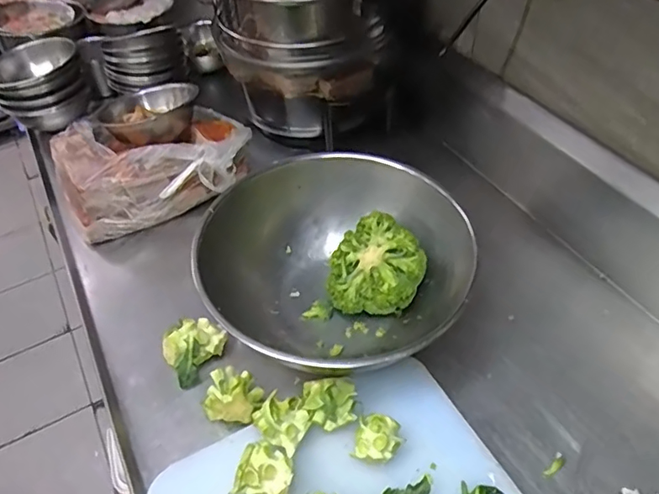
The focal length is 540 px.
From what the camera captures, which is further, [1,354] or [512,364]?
[1,354]

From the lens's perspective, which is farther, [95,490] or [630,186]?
[95,490]

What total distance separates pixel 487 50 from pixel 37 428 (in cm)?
155.0

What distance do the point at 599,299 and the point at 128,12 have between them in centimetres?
105.8

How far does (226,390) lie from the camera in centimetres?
61.7

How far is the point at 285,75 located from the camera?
0.88 metres

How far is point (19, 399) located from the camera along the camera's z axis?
163.4 centimetres

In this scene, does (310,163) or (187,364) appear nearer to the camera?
(187,364)

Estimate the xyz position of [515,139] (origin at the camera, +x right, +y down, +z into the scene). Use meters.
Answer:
(0.306, -0.176, 0.889)

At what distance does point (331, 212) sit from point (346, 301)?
0.514ft

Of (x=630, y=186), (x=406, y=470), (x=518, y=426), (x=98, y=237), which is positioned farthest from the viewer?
(x=98, y=237)

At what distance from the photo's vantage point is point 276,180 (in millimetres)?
765

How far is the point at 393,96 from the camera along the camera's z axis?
0.97 meters

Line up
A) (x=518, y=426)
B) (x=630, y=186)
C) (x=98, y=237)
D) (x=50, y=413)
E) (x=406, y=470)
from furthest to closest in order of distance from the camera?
(x=50, y=413), (x=98, y=237), (x=630, y=186), (x=518, y=426), (x=406, y=470)

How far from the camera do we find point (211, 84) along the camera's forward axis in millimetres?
1217

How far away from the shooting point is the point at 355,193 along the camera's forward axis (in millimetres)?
799

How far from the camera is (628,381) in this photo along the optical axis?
0.67 m

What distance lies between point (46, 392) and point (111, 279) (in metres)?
1.02

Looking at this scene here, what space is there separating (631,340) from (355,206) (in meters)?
0.41

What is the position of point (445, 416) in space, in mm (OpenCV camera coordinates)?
(131, 192, 614)

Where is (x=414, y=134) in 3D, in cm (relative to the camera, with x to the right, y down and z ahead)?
(16.0, -21.0, 101.2)

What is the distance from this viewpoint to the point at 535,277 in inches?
30.57

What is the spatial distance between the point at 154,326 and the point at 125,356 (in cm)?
5.4
